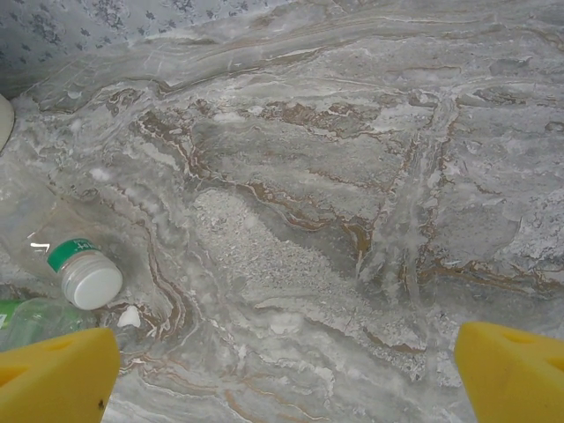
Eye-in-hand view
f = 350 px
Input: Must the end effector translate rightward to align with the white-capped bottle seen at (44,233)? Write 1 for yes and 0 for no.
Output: 0
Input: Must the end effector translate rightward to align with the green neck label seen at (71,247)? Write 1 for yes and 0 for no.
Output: 0
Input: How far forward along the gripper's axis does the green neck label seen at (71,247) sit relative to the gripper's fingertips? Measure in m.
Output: 0.168m
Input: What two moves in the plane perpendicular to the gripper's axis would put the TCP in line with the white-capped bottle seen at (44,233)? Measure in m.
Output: left: 0.247m, down: 0.099m
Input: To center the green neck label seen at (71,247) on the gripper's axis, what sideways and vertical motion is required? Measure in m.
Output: left: 0.171m, down: 0.071m
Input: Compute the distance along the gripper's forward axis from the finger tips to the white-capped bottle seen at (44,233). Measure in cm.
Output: 24.0cm
